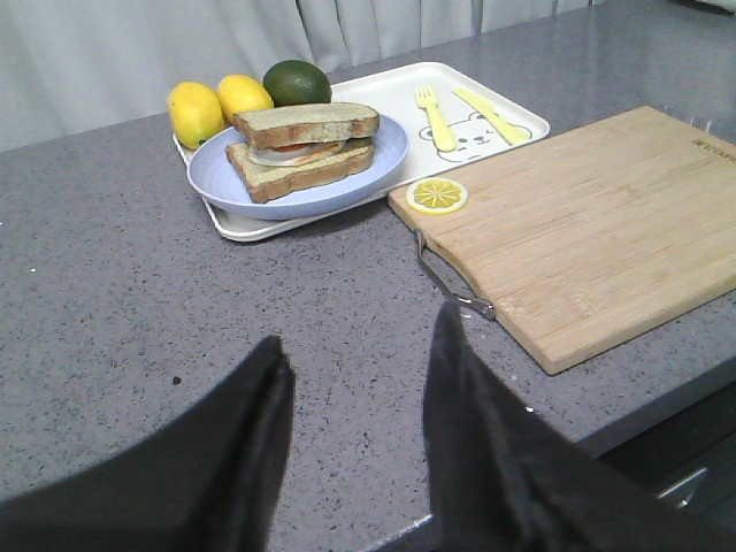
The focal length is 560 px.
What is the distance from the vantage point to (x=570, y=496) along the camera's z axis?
0.224 feet

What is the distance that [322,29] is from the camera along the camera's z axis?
791 mm

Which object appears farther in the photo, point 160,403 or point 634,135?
point 634,135

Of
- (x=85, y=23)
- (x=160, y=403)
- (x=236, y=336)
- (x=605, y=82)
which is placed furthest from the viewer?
(x=605, y=82)

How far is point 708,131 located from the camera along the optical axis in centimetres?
61.9

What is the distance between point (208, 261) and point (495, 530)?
1.499 ft

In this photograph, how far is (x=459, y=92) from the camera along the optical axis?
0.730 m

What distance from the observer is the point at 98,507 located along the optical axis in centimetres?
6.1

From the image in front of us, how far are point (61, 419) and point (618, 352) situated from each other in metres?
0.384

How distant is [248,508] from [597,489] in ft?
0.157

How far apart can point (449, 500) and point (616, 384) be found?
315mm

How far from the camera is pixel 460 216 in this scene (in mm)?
501

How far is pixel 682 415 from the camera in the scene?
394 millimetres

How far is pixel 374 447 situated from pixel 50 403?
23.1 cm

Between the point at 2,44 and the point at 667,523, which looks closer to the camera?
the point at 667,523

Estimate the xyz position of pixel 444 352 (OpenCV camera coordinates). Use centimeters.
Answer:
(1.6, 2.1, 11.9)

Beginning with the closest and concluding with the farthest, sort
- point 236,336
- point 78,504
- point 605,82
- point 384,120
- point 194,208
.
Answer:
point 78,504 → point 236,336 → point 194,208 → point 384,120 → point 605,82

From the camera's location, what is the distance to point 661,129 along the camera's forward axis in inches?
23.44

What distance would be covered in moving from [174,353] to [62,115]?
447 millimetres

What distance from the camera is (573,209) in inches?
19.56

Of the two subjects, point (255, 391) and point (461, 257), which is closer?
point (255, 391)

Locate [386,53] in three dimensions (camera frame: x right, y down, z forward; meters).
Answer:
(0.027, -0.301, 0.864)

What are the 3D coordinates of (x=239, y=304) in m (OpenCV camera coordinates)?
(-0.105, 0.044, 0.460)
